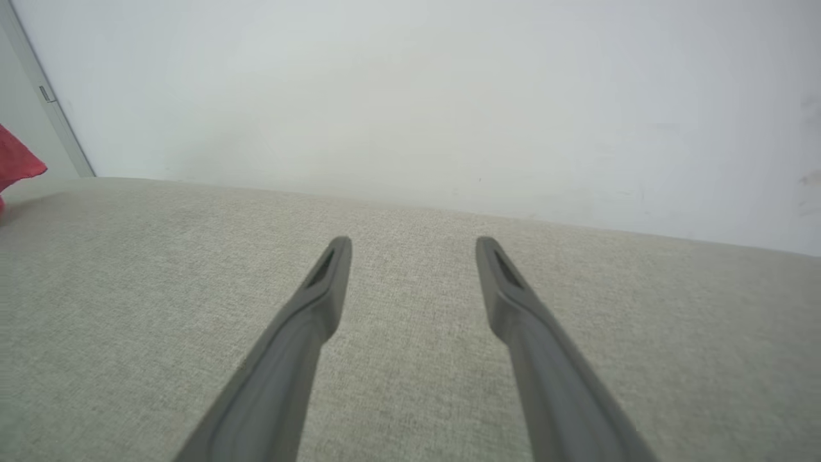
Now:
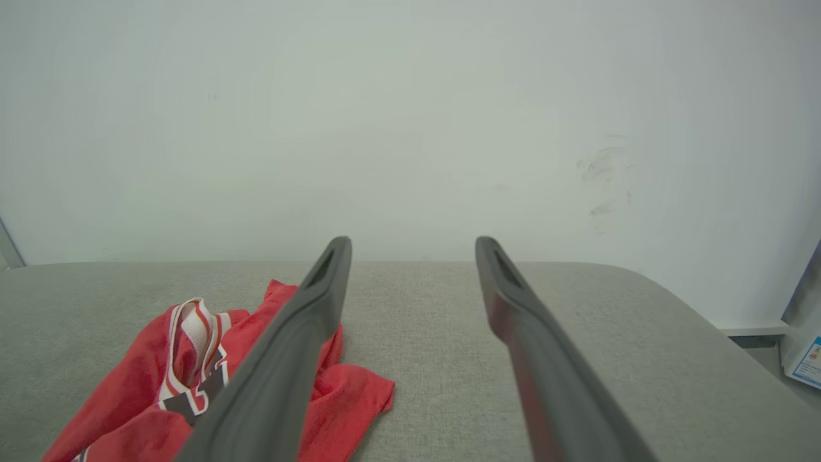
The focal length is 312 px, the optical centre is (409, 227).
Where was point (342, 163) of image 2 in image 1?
[438, 76]
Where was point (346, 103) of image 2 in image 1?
out of view
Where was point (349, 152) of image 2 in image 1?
[450, 59]
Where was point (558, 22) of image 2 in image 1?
out of view
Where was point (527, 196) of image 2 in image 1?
[709, 144]
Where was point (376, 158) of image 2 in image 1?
[487, 69]
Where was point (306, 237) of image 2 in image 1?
[380, 174]
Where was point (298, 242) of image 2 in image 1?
[370, 181]
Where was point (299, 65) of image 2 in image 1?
out of view
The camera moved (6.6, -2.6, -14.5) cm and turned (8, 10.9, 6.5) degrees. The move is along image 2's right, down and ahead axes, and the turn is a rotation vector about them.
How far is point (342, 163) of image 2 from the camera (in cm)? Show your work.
Match in image 1: (438, 76)
Lens distortion: small
With the camera's turn undone = (438, 76) rotated by (-8, -10.9, -6.5) degrees = (364, 127)
Disparity in y = 127 − 163 = -36 px
Pixels from centre = 127 − 227 = -100 px
Depth = (focal length × move down − pixels from centre × move ahead) ÷ disparity = (312 × (-2.6) − (-100) × (-14.5)) ÷ (-36) = (-811.2 − 1450) ÷ (-36) = -2261.2 ÷ (-36) = 62.8 cm
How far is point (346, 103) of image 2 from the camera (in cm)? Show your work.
Match in image 1: out of view, so can't triangulate
Depth by eye ≈ 57.7 cm
